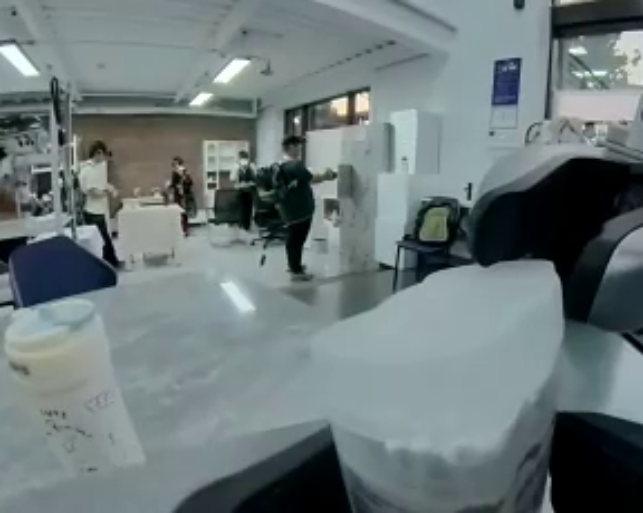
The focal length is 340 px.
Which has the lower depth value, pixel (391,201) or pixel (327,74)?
The closer one is pixel (391,201).
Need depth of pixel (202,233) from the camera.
5.56 meters from the camera.
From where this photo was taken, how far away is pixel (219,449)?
Looks like 0.36 meters.
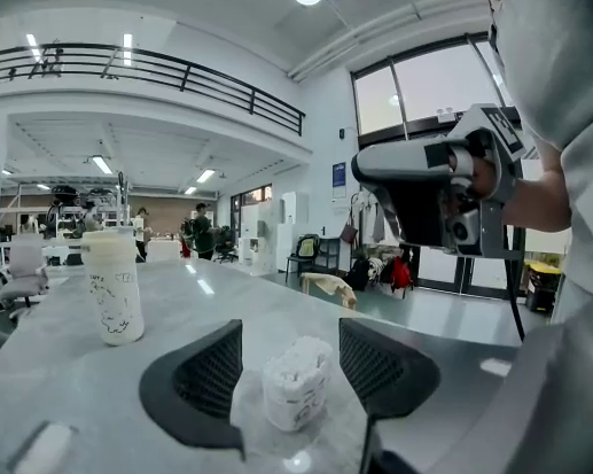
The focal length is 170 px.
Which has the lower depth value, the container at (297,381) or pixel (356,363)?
The closer one is pixel (356,363).
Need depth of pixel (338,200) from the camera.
3.09 meters from the camera.
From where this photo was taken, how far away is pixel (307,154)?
Looks like 3.50 meters.
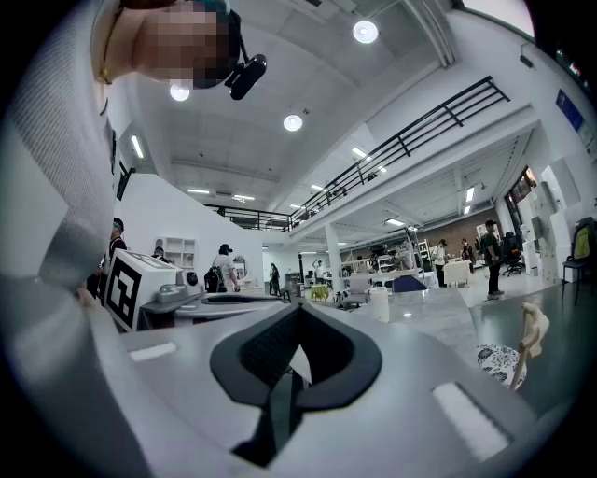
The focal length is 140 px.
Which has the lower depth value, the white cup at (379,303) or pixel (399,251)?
The closer one is the white cup at (379,303).
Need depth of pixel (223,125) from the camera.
3.22 meters from the camera.
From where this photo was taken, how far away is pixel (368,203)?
Looks like 2.94 meters.
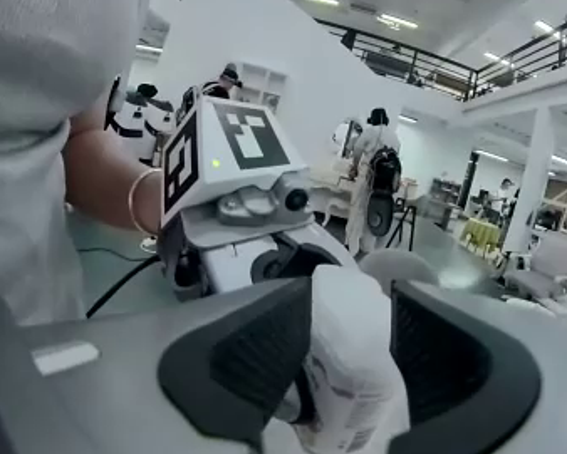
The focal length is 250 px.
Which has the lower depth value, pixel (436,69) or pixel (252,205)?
The closer one is pixel (252,205).
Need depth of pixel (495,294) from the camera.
2.21 meters from the camera.
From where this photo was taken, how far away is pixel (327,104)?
Looks like 3.21 meters.
